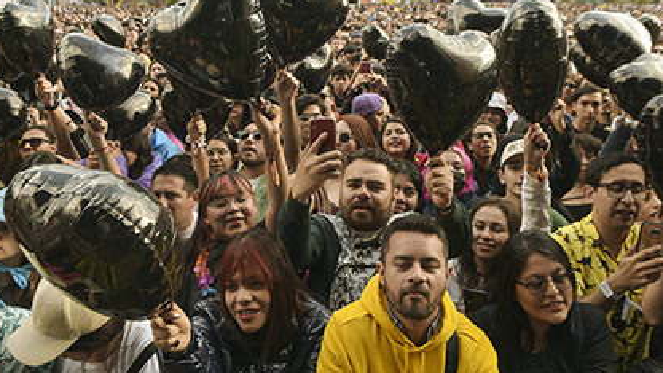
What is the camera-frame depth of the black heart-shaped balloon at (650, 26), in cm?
476.2
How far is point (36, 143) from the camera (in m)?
3.939
